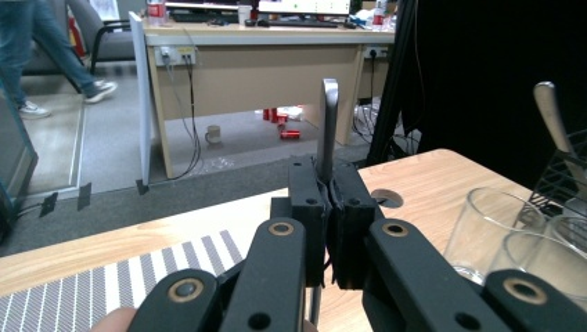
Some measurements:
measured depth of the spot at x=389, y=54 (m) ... 1.9
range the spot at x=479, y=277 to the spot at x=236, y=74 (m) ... 1.4
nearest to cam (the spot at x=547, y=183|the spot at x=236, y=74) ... spot at x=547, y=183
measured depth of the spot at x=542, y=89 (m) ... 0.3
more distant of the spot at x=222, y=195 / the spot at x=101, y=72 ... spot at x=101, y=72
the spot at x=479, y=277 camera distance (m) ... 0.3
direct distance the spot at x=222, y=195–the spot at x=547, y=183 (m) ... 1.3
